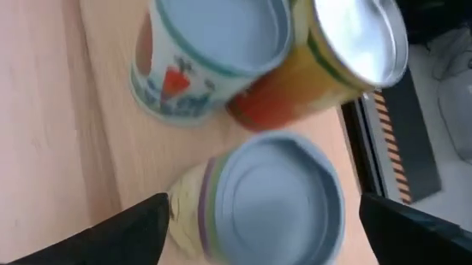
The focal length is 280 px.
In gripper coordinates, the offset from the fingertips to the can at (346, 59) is 36 mm to the right, 52 mm up and 37 mm forward.
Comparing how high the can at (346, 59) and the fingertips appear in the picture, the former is higher.
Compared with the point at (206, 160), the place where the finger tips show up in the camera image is lower.
